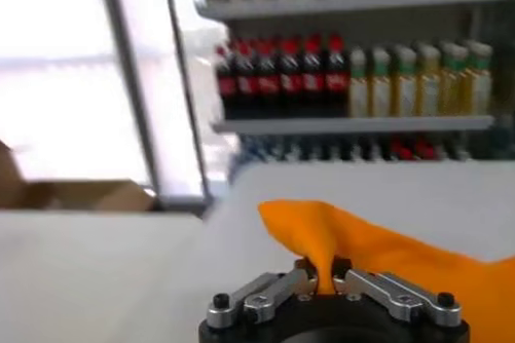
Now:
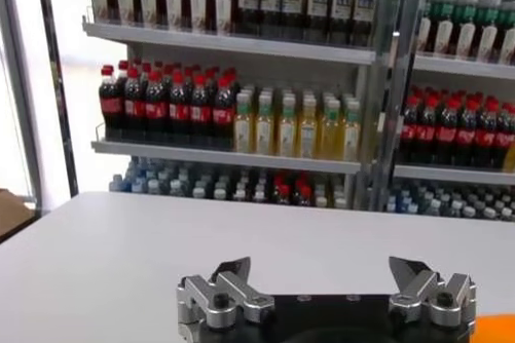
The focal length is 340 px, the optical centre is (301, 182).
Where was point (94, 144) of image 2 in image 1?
[213, 126]
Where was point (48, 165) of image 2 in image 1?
[161, 154]
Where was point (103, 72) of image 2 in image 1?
[217, 52]
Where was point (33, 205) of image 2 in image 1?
[153, 193]
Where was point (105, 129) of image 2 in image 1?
[222, 110]
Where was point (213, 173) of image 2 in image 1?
[322, 144]
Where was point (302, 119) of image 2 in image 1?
[423, 74]
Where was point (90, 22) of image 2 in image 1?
[202, 4]
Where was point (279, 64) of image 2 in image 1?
[382, 19]
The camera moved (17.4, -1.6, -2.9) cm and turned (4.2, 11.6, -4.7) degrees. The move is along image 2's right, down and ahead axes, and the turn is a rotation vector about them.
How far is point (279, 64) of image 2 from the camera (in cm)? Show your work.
Same point in image 1: (382, 19)
Lens distortion: small
Without the rotation = (382, 19) rotated by (-4.2, -11.6, 4.7) degrees = (322, 57)
Disparity in x = 322 - 279 = 43 px
Pixels from centre = 322 - 301 = 21 px
Depth = (focal length * move right - pixels from centre * move ahead) / disparity = (340 * 17.4 - 21 * (-2.9)) / 43 = (5916 - (-60.9)) / 43 = 5976.9 / 43 = 139.0 cm
